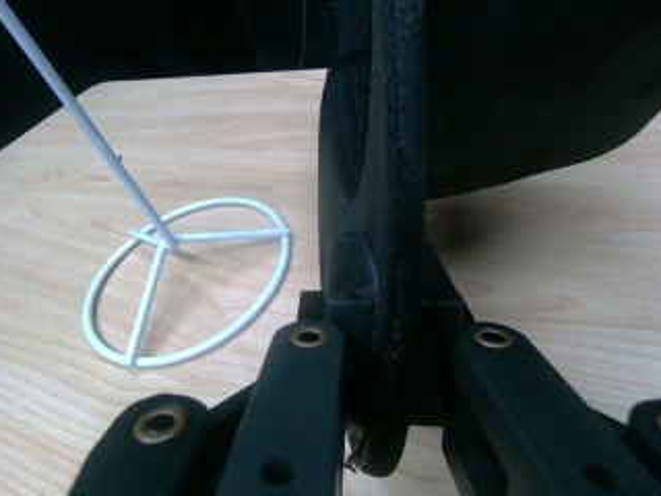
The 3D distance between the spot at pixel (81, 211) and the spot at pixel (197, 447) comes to 38 cm.
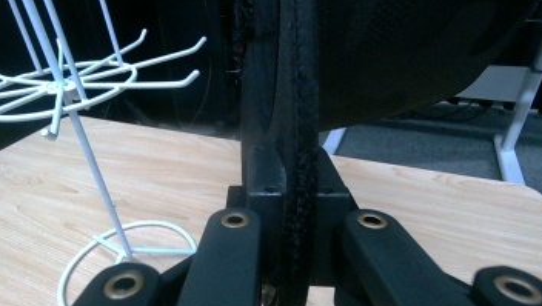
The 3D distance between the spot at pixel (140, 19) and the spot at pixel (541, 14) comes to 161 cm.
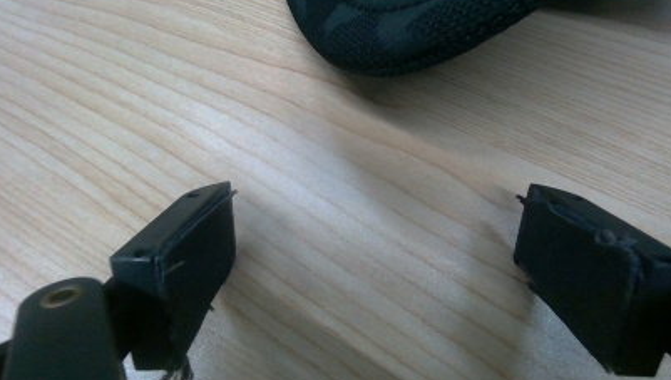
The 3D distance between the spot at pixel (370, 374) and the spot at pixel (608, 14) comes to 17 cm.
